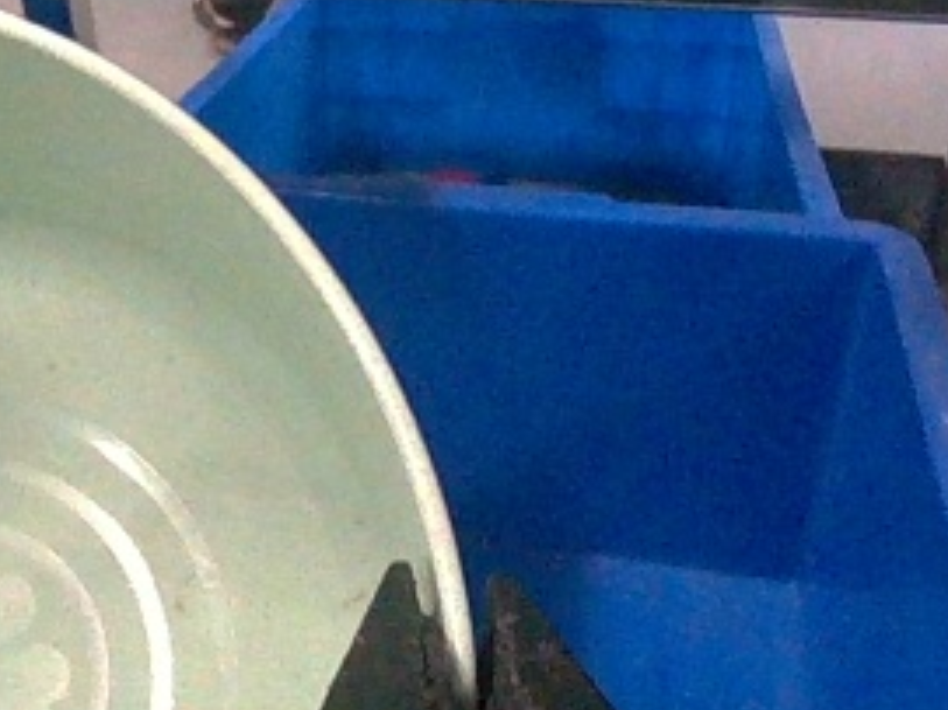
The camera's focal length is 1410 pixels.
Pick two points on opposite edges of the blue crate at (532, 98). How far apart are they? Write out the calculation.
Real span ~ 32.1 cm
Edges: (209, 78), (803, 115)
Span in pixels = sqrt((803 - 209)**2 + (115 - 78)**2) = 595 px
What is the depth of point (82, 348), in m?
0.14
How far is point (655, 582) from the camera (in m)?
0.61
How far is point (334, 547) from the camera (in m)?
0.13
